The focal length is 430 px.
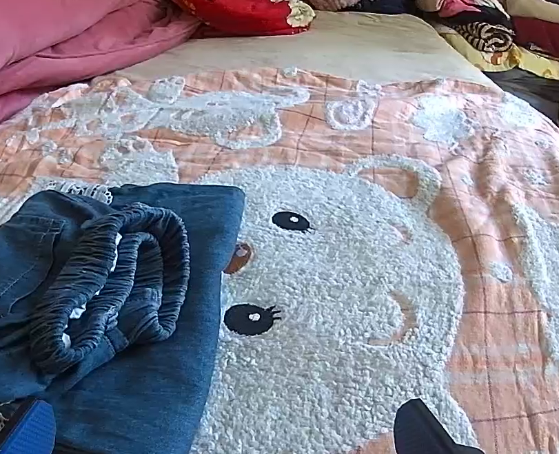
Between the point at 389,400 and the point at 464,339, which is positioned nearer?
the point at 389,400

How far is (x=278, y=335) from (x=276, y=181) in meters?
0.186

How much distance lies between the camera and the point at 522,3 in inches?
50.58

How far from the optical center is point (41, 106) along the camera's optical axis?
2.101ft

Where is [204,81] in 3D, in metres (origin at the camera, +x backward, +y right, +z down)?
(-0.632, -0.111, -0.231)

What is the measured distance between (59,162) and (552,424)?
1.656ft

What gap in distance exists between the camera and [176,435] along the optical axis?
179 mm

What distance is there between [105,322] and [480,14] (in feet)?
5.498

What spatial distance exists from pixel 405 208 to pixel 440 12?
1.451 metres

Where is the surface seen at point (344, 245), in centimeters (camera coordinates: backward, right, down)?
(-31.8, 4.9, 1.3)

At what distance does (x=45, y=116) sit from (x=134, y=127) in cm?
16.9

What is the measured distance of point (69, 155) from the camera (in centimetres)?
43.0

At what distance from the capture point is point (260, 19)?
100.7cm

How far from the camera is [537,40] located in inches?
51.87

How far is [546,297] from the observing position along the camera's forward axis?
265mm

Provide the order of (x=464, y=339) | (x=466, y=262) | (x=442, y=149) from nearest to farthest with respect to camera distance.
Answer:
1. (x=464, y=339)
2. (x=466, y=262)
3. (x=442, y=149)

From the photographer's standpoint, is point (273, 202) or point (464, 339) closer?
point (464, 339)

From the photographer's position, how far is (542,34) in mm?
1299

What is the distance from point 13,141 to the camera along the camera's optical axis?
1.581 ft

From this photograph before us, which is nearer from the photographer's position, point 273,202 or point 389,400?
point 389,400

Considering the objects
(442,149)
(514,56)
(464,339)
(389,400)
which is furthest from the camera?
(514,56)

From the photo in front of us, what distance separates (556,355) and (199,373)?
22.9cm

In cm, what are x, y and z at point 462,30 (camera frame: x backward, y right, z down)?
(-138.0, 70.5, -75.8)
